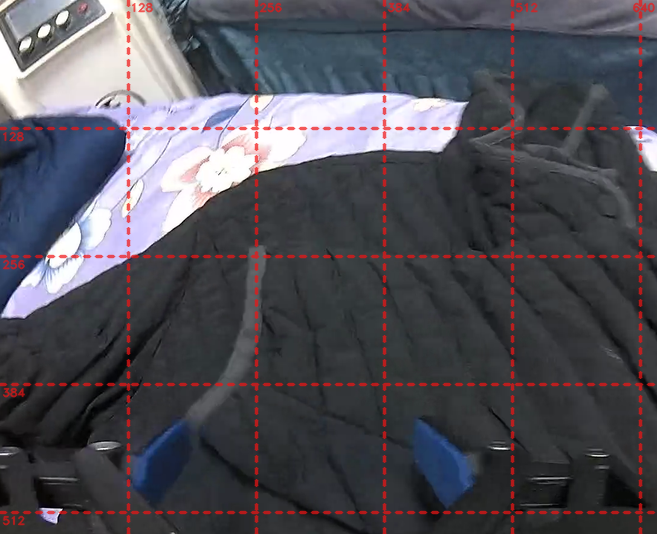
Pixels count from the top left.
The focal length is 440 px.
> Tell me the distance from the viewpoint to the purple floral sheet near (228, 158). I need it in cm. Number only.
45.1
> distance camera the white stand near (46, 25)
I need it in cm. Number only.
71.1
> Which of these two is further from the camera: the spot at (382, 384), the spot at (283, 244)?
spot at (283, 244)
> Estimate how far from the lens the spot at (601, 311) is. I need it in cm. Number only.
19.3
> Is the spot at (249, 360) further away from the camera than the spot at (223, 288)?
no
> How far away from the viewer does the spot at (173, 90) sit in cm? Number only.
99.9
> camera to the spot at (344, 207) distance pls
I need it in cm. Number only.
30.7
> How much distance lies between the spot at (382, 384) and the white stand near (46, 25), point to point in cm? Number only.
97.3
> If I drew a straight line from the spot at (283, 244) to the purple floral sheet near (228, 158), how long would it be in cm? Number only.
19.8
